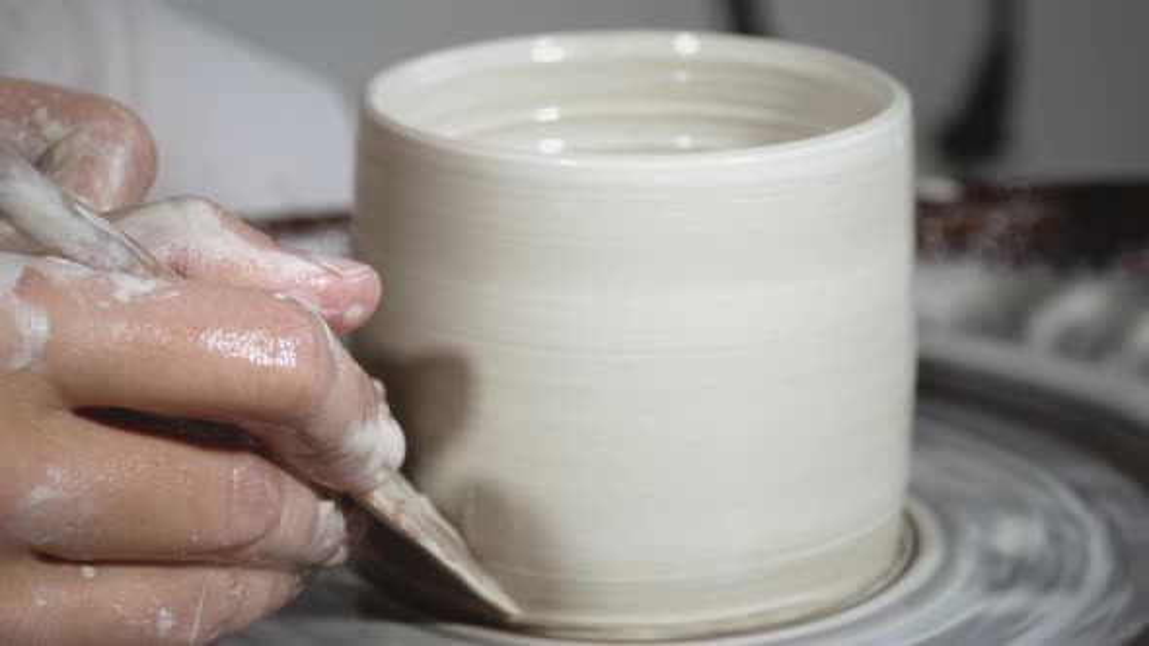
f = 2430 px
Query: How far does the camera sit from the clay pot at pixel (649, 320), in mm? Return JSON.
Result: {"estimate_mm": 385}
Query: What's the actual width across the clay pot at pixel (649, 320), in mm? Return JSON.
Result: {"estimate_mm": 89}
